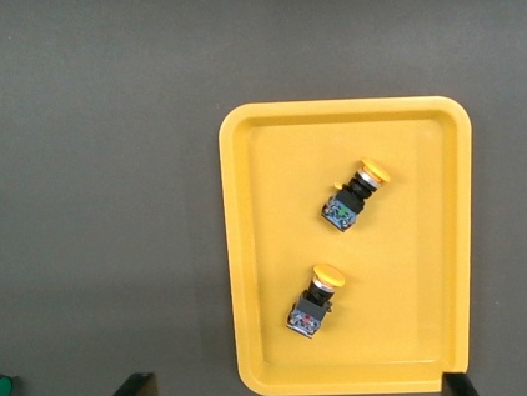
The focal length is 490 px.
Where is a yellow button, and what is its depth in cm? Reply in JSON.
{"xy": [325, 272], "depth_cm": 54.4}
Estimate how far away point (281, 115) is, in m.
0.514
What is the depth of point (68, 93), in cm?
53.8
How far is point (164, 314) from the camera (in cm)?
58.3
